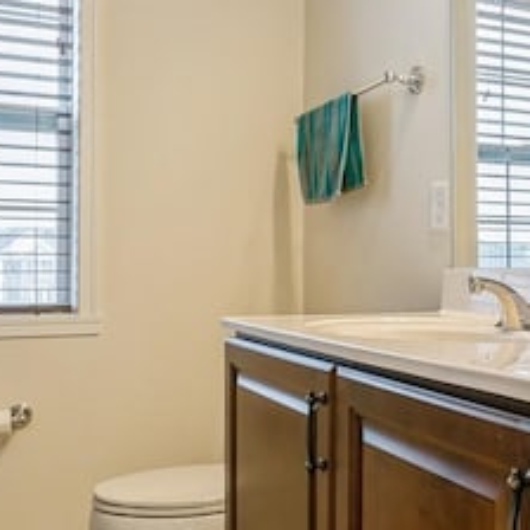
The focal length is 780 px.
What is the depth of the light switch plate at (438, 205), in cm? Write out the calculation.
Edges: (439, 180), (439, 231)
Physical size ≈ 12.6 cm
Size in pixels = 231 - 180 = 51 px
Depth = focal length × physical size / size in pixels = 780 × 12.6 / 51 = 192.7 cm
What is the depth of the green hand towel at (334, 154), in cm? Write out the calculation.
Edges: (325, 101), (334, 199)
Physical size ≈ 28.7 cm
Size in pixels = √((334 - 325)² + (199 - 101)²) = 98 px
Depth = focal length × physical size / size in pixels = 780 × 28.7 / 98 = 228.4 cm
